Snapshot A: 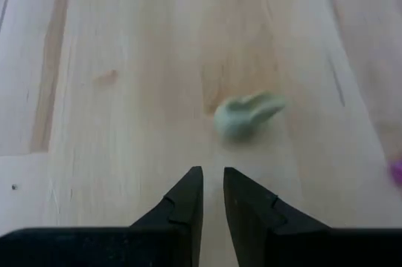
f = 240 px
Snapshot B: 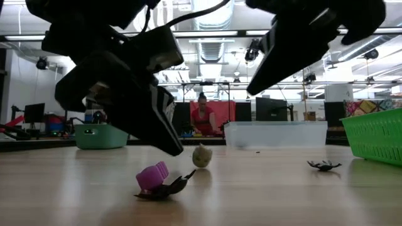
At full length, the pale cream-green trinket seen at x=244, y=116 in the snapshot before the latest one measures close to 1.4 inches.
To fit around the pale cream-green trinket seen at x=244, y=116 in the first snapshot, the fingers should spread 0.8 inches.
